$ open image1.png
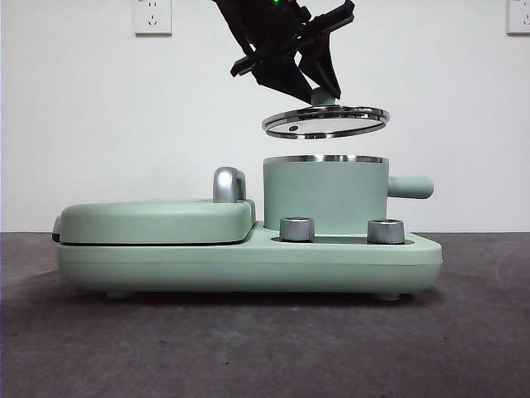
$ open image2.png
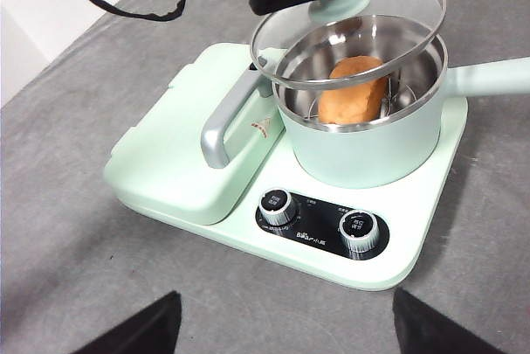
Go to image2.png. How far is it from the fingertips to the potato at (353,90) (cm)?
27.3
